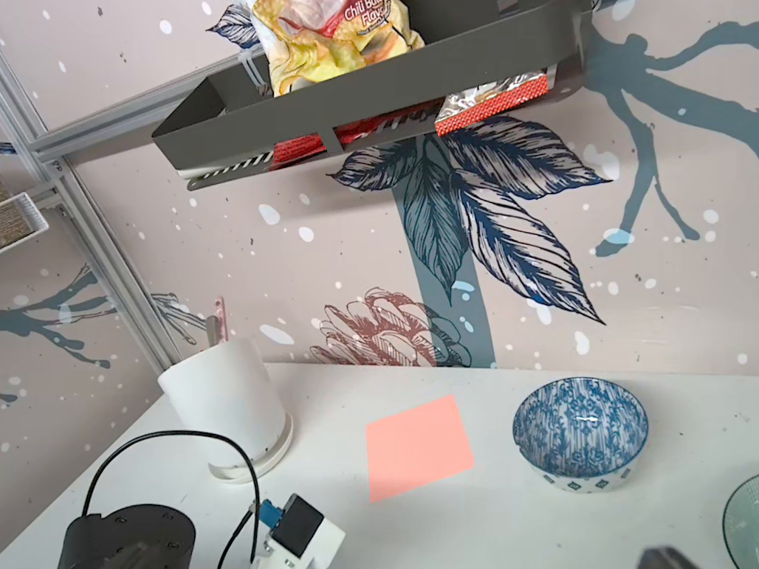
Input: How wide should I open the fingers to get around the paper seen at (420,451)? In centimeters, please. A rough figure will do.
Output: 12 centimeters
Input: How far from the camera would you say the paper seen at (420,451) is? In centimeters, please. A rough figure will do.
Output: 57 centimeters
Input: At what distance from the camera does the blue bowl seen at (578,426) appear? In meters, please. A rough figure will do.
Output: 0.51 meters
